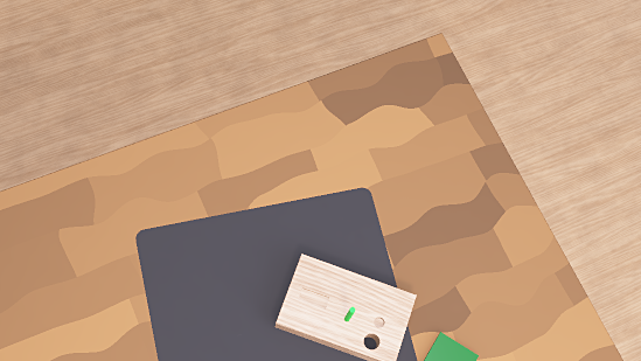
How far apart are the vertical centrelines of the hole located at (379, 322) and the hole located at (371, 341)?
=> 2.4cm.
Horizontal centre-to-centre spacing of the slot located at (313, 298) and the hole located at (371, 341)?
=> 8.2cm.
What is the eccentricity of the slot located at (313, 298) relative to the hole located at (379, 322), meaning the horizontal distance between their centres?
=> 8.0cm.
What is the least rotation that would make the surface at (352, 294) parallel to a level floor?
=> 0 degrees.
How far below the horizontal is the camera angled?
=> 67 degrees.
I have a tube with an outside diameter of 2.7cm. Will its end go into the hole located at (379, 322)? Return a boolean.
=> False
